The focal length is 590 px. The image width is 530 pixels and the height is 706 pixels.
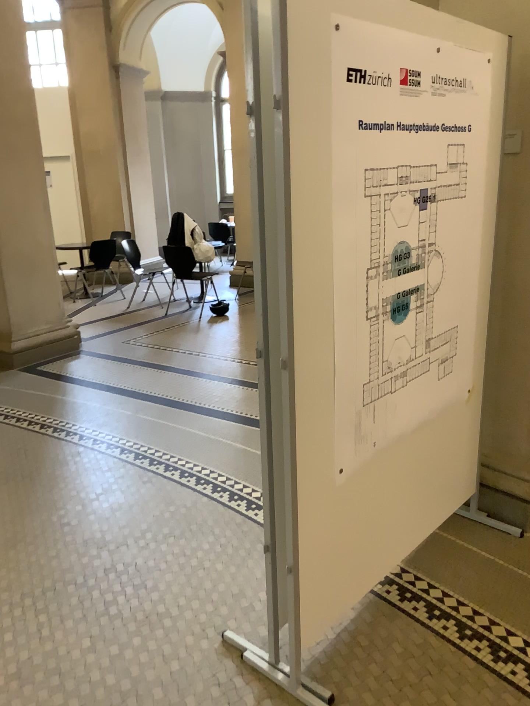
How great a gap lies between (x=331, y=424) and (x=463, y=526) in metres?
1.26

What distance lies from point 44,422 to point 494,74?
326 centimetres

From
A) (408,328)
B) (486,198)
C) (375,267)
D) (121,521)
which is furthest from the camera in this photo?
(121,521)

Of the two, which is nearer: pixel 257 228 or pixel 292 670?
pixel 257 228

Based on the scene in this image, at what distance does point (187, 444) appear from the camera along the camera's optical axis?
137 inches

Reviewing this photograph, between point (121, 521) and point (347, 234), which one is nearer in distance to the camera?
point (347, 234)

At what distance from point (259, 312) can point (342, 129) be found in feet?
1.66

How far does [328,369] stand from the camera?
161 cm

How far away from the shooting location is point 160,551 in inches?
97.4

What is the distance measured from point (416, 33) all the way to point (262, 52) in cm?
59

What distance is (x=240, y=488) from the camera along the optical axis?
9.70ft

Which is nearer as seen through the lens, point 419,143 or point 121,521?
point 419,143

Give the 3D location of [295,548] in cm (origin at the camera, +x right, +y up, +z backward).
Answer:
(8, -55, -163)

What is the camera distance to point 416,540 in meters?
2.26

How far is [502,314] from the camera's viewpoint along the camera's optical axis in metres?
2.45

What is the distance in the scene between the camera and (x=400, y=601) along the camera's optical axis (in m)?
2.13

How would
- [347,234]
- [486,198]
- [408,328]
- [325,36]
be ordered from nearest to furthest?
[325,36], [347,234], [408,328], [486,198]

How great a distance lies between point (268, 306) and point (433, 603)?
4.29 ft

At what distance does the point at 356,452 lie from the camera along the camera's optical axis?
1788 millimetres

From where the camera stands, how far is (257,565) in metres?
2.35

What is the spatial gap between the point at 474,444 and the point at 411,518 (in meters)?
0.56

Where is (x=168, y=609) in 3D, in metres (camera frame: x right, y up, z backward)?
(-0.36, -0.94, -2.14)

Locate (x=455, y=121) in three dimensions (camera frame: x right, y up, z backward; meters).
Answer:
(0.61, 0.74, -1.91)
